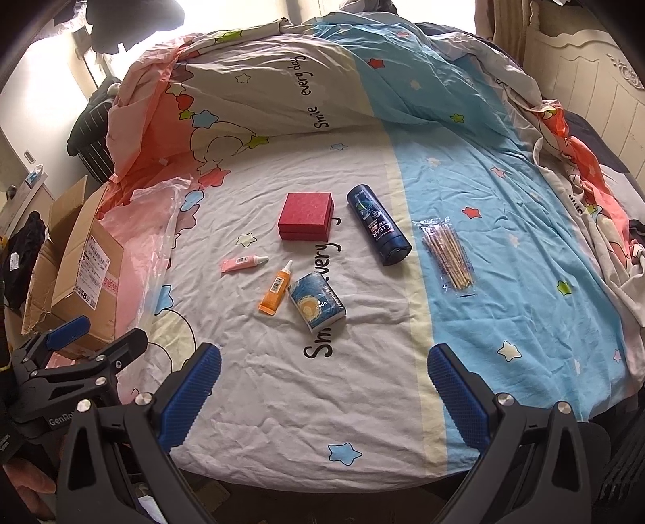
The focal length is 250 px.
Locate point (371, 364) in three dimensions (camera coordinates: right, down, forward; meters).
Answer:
(0.054, 0.100, 0.262)

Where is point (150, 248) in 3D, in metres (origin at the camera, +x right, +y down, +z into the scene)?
(-0.343, -0.055, 0.402)

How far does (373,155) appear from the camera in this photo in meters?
0.447

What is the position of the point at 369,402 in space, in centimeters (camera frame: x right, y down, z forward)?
(5.0, 13.9, 24.1)

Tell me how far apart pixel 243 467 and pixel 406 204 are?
437mm

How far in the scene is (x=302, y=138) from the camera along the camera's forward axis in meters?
0.511

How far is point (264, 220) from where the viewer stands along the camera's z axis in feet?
1.282

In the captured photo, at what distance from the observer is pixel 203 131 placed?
0.491m

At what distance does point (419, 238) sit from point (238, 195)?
1.088 ft

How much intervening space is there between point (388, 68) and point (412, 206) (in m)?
0.332

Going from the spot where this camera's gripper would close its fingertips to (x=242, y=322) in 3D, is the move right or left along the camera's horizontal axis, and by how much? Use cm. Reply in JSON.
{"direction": "left", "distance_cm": 10.7}

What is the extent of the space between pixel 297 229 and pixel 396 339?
0.195m

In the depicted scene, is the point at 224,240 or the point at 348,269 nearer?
the point at 348,269

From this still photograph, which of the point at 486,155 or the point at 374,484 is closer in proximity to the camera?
the point at 374,484

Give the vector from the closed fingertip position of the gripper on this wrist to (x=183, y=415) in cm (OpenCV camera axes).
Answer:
(-5.5, 1.7, -5.6)

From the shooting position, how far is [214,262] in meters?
0.357

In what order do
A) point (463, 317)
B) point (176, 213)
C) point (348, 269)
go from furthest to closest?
point (176, 213)
point (348, 269)
point (463, 317)

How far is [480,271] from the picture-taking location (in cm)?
29.3

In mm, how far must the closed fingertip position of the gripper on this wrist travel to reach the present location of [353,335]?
160

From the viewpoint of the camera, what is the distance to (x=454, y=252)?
307mm

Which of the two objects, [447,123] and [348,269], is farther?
[447,123]

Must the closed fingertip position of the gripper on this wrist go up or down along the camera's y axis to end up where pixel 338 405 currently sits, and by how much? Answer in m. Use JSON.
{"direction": "down", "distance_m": 0.106}

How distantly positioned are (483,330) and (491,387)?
0.072 m

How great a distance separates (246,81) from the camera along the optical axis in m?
0.408

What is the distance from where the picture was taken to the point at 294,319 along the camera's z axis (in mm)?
300

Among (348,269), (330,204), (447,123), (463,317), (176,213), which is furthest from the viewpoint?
(447,123)

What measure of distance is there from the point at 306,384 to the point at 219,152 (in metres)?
0.576
